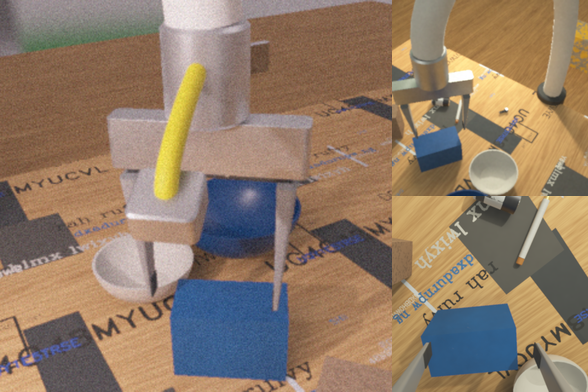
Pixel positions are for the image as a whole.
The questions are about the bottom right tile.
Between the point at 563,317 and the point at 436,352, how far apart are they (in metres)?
0.191

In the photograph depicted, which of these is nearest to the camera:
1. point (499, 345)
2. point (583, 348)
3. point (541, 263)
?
point (499, 345)

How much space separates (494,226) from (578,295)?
0.158 m

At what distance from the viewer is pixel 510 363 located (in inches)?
7.69

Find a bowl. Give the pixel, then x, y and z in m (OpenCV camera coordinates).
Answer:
[537,380], at (0.083, 0.153, 0.292)

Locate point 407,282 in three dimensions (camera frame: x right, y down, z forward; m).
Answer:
(-0.117, -0.016, 0.231)

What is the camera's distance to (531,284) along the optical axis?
238 millimetres

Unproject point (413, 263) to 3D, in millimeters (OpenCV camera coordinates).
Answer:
(-105, -42, 223)

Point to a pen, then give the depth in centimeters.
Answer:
(533,230), 20.7 centimeters

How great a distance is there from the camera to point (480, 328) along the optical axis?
0.184m

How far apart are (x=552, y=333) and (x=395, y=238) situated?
0.875 ft

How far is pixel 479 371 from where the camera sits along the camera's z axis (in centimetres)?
19.8

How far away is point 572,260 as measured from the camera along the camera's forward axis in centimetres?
22.9

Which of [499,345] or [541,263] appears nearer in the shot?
[499,345]

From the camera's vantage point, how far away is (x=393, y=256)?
0.172 meters

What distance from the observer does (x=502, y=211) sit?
0.206m

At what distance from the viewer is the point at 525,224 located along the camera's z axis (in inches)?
8.36

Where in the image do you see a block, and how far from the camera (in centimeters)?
[472,340], 18.3 centimeters

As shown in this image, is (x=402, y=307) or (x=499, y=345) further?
(x=402, y=307)

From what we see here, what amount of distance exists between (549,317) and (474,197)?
19.5 centimetres
